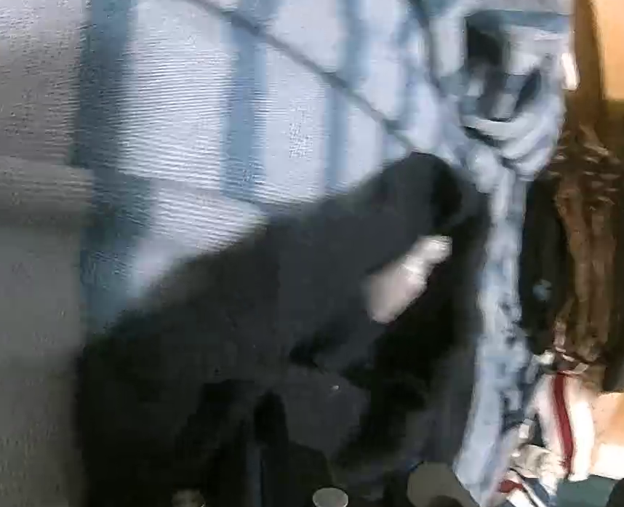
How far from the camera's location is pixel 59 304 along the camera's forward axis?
10.8 cm

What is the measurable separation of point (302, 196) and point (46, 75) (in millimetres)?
101

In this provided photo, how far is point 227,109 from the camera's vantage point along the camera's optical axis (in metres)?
0.138

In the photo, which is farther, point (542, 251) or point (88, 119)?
point (542, 251)

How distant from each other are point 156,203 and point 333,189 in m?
0.078

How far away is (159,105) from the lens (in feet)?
0.396

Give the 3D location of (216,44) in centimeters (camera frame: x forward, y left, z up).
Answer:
(12.9, 2.8, 6.7)

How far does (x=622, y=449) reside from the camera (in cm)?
97.0

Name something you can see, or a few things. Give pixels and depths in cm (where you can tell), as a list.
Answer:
- brown striped garment [609, 233]: 38.5 cm
- white label [406, 277]
- dark navy garment [266, 286]: 16.1 cm

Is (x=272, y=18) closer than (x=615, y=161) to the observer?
Yes

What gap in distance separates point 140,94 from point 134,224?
3.8cm

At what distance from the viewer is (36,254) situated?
0.336 ft

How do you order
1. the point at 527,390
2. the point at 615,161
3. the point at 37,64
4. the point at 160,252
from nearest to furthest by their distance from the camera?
the point at 37,64, the point at 160,252, the point at 615,161, the point at 527,390

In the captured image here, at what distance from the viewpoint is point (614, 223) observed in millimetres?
376

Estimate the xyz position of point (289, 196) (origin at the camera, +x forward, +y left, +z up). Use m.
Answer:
(0.164, 0.008, 0.021)

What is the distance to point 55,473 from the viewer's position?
0.105m

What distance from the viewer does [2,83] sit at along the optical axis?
0.087 metres

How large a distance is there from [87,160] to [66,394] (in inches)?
2.65
